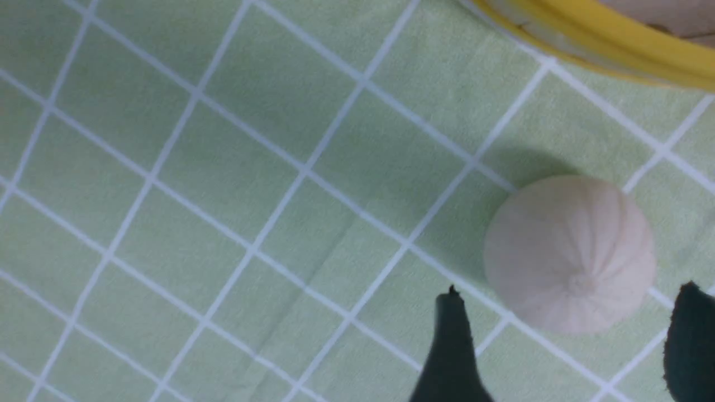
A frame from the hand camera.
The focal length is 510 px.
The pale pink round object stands 3.7 centimetres high.
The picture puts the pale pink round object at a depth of 14.6 centimetres.
